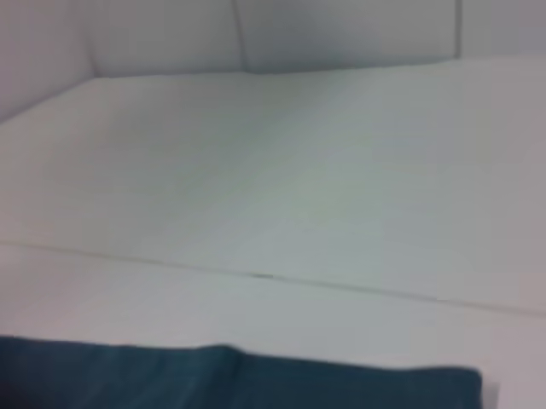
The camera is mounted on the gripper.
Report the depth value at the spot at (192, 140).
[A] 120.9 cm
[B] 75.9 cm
[B] 75.9 cm
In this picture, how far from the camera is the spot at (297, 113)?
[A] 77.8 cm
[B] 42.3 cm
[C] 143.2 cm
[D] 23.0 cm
[A] 77.8 cm
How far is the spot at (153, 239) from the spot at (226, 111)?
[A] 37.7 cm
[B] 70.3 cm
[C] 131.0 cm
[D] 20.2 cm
[A] 37.7 cm
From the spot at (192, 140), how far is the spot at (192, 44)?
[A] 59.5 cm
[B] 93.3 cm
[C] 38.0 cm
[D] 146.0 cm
[C] 38.0 cm
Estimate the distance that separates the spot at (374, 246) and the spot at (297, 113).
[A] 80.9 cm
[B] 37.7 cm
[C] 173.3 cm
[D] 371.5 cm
[B] 37.7 cm
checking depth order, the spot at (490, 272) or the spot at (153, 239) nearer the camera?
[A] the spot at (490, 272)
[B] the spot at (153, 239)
[A] the spot at (490, 272)
